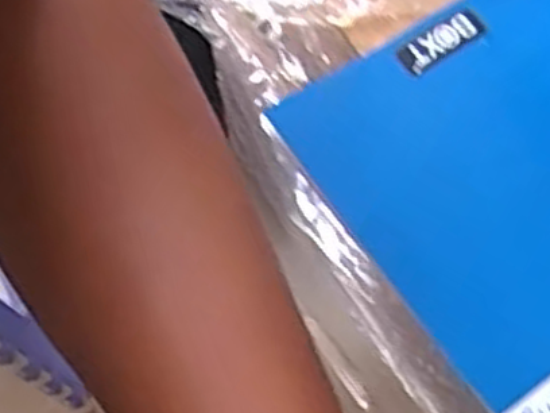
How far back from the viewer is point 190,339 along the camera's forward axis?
0.267 metres

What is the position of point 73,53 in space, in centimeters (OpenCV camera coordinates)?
(-6.0, -4.6, 30.0)

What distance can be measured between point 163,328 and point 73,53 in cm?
9.1

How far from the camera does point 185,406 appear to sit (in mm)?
258

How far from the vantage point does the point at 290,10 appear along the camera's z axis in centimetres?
35.7

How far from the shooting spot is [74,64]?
298 mm

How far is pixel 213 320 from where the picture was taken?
0.890 ft

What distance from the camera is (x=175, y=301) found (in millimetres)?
272

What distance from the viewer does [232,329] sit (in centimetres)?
27.2

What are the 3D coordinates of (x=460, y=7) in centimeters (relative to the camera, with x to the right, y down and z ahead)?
(6.7, -7.2, 33.8)

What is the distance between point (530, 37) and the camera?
331 millimetres

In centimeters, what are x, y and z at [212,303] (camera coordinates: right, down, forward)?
(-1.8, 2.8, 27.4)

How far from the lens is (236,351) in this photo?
268 mm
